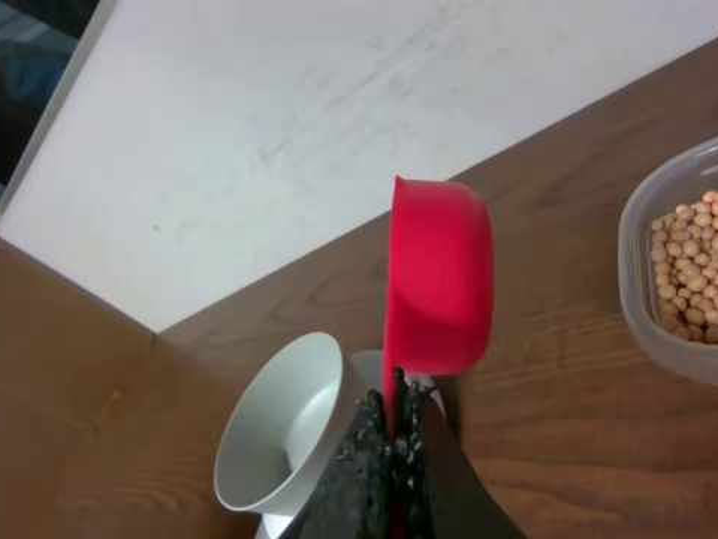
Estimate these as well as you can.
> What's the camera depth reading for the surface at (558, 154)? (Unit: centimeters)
41.2 cm.
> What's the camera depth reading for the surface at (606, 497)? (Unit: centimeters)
21.8 cm.
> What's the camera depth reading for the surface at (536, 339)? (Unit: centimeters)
30.5 cm.
